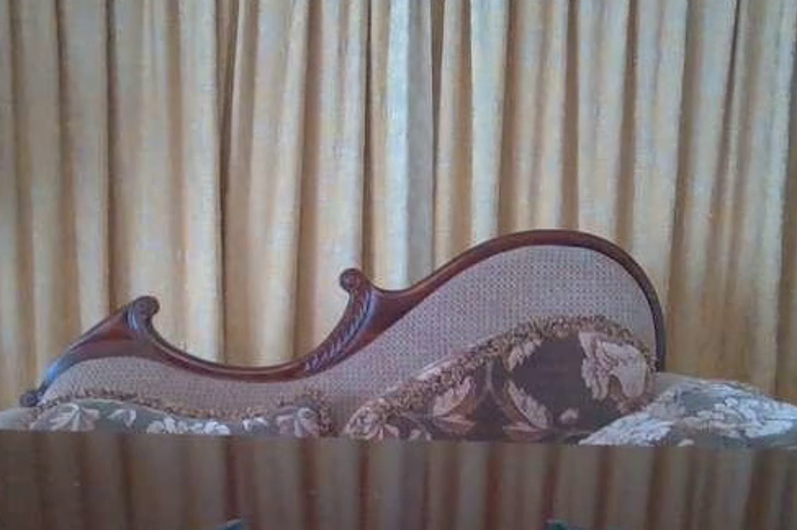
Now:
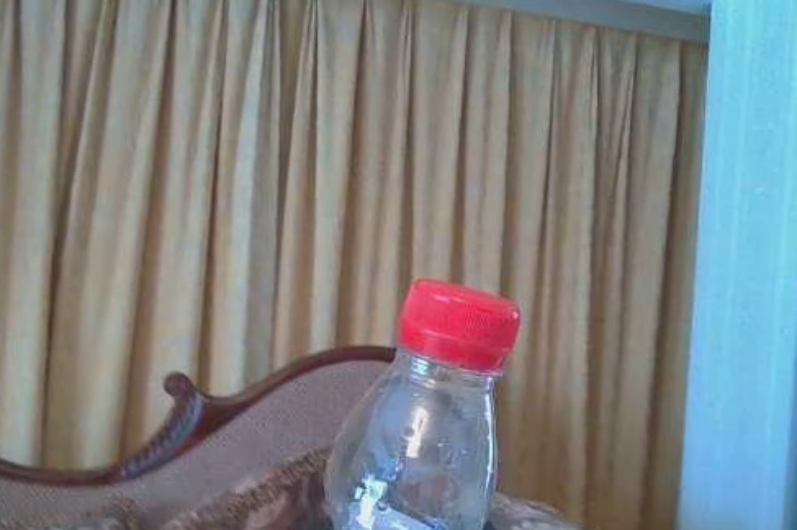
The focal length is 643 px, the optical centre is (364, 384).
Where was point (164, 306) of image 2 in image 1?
[326, 210]
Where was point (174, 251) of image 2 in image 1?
[332, 152]
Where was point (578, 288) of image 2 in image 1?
[771, 155]
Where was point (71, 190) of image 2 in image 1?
[231, 101]
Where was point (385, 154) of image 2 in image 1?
[545, 24]
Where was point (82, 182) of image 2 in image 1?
[241, 92]
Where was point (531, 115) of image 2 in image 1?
out of view
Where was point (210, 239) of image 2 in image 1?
[367, 137]
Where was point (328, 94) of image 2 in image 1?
out of view
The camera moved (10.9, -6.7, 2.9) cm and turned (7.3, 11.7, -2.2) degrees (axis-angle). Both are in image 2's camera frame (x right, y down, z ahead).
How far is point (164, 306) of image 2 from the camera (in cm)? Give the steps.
In image 1: (326, 210)
Lens distortion: small
With the camera's turn undone = (326, 210) rotated by (-7.3, -11.7, 2.2) degrees = (199, 288)
Shift in x = 199 − 164 = 35 px
Pixels from centre = 199 − 364 = -165 px
Depth = (focal length × move right − pixels from centre × move ahead) ÷ shift = (643 × 10.9 − (-165) × 2.9) ÷ 35 = (7008.7 − (-478.5)) ÷ 35 = 7487.2 ÷ 35 = 213.9 cm
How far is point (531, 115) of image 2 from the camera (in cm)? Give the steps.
In image 1: out of view, so can't triangulate
Depth ≈ 236.2 cm
